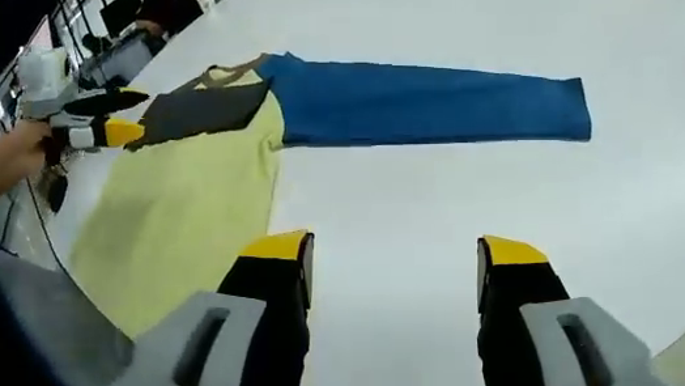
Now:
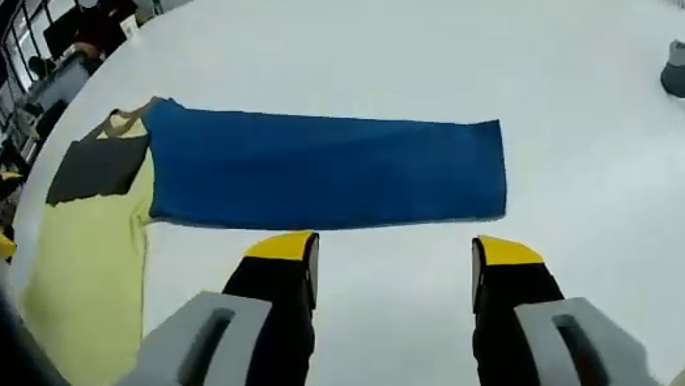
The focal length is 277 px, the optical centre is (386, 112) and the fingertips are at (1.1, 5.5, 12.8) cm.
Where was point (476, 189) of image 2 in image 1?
[566, 120]
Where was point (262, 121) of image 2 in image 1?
[384, 70]
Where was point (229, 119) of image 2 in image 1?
[355, 69]
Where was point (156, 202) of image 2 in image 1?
[288, 131]
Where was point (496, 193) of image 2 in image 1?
[583, 122]
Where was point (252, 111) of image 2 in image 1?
[378, 63]
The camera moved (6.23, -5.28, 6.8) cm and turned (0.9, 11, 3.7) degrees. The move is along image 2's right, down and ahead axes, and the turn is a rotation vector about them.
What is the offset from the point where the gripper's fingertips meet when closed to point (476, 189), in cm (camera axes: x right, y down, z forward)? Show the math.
Same point in image 1: (566, 120)
Lens distortion: noticeable, but triangulation still works here
Without the rotation = (566, 120) rotated by (-0.9, -11, -3.7) degrees = (498, 114)
Shift in y = 114 - 189 = -75 px
Pixels from centre = 114 - 112 = 2 px
Depth = (focal length × move down - pixels from centre × move ahead) / shift = (277 × (-5.28) - 2 × 6.8) / (-75) = (-1462.56 - 13.6) / (-75) = -1476.16 / (-75) = 19.7 cm
Right of the camera ≈ 6.8 cm
Down from the camera ≈ 5.8 cm
From the fingertips = (right, down, depth) - fingertips = (6.8, 5.8, 19.7) - (1.1, 5.5, 12.8) = (5.7, 0.3, 6.9) cm
If I closed now, would that point be between the fingertips? no
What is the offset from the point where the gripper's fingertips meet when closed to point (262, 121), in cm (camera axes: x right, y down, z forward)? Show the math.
Same point in image 1: (384, 70)
Lens distortion: too large to triangulate
Estimated depth ≈ 26.5 cm
Right of the camera ≈ -12.8 cm
Down from the camera ≈ 0.9 cm
From the fingertips = (right, down, depth) - fingertips = (-12.8, 0.9, 26.5) - (1.1, 5.5, 12.8) = (-13.9, -4.6, 13.7) cm
If I closed now, would that point be between the fingertips? no
